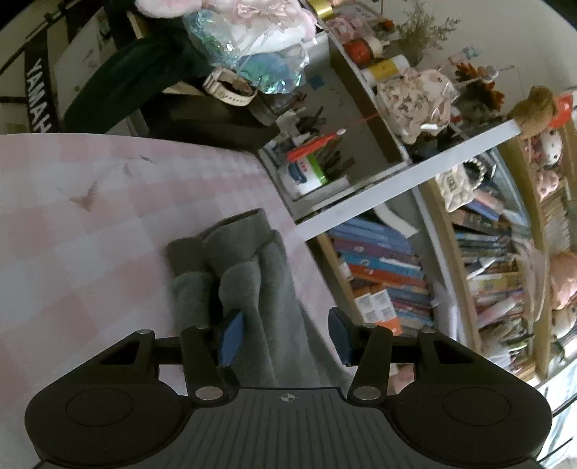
How far does the camera sit from point x=484, y=241? Tell me briefly.
Answer: The depth at point x=484, y=241 is 0.602 m.
What's nearer the camera in this picture, point x=59, y=261 or point x=368, y=379? Answer in a sentence.
Answer: Out of point x=59, y=261 and point x=368, y=379, closest to the camera is point x=368, y=379.
Depth of point x=193, y=279 from the viewer? Answer in a sentence.
Answer: From the viewpoint of this photo, point x=193, y=279 is 0.178 m away.
How much distance separates the camera from point x=302, y=251? Tell me briefly.
Answer: By my estimate, point x=302, y=251 is 0.553 m from the camera.
how far away is point x=493, y=271 from the camera in this shot
Tell me briefly.
Answer: By my estimate, point x=493, y=271 is 0.619 m from the camera.
Estimate the camera's range to point x=313, y=83. Tell me briefly.
Answer: Point x=313, y=83 has a depth from the camera of 0.754 m.
Tell me the distance between point x=193, y=279 and point x=302, y=251. Answer in a sentence.
Answer: Measured point to point, point x=193, y=279 and point x=302, y=251 are 0.387 m apart.
How distant is point x=368, y=379 from point x=484, y=241? Tell me briefly.
Answer: The 3D distance between point x=484, y=241 and point x=368, y=379 comes to 0.748 m.
